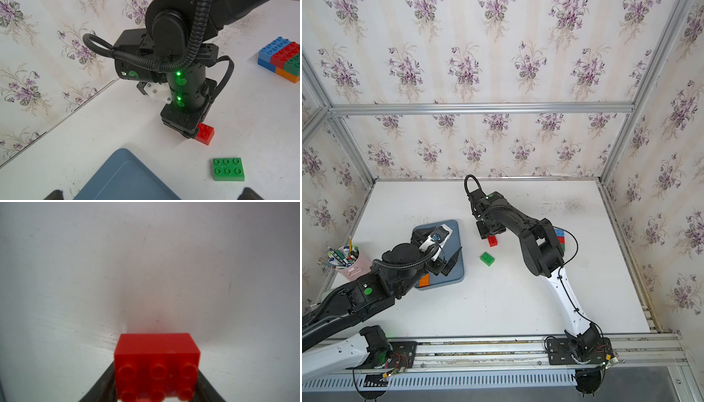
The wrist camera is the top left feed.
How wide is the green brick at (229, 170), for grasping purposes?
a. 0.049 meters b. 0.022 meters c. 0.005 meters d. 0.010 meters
a
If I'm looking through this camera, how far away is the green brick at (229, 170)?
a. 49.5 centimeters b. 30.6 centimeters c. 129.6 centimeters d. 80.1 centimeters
b
